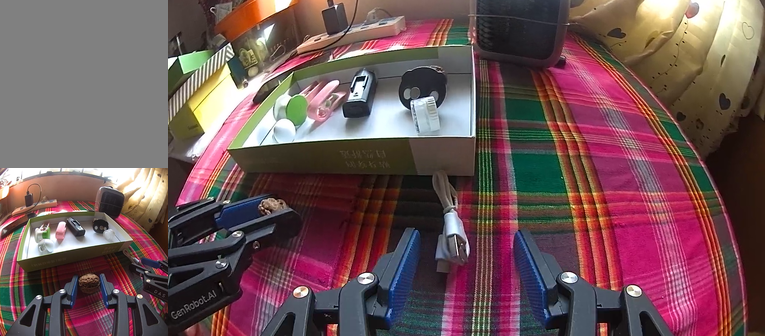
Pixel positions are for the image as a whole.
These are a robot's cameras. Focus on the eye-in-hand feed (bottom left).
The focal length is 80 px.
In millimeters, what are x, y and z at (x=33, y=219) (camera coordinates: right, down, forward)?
(-142, -91, 176)

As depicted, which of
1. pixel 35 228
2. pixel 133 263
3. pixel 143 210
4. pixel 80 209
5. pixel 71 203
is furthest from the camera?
pixel 143 210

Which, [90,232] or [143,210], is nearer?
[90,232]

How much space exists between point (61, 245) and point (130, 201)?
0.700 metres

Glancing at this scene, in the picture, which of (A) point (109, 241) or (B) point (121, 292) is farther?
(A) point (109, 241)

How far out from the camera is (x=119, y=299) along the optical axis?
6.1 cm

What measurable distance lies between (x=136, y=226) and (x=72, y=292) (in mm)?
435

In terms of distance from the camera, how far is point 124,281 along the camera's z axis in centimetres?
13.3

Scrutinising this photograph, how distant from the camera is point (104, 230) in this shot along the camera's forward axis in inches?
8.39

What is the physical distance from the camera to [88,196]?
469 mm

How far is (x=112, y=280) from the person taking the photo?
0.132 m

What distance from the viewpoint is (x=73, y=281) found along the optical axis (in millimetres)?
99

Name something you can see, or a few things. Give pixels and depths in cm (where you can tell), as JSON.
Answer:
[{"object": "pink case", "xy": [60, 230], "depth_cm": 16.6}, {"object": "dark phone", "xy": [15, 226]}, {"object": "clear jar", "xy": [108, 234]}, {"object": "green-and-white spool", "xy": [42, 234], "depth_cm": 14.7}, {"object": "black disc", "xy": [100, 227], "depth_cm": 20.1}, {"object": "brown walnut", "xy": [89, 283], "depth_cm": 9.9}]

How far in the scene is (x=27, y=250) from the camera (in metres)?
0.139

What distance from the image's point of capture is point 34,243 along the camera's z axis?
6.27 inches

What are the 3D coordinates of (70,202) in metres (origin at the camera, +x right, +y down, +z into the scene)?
(-0.084, -0.303, 0.414)

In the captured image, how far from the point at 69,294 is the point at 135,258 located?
0.170m

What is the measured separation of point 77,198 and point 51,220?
38.5 cm
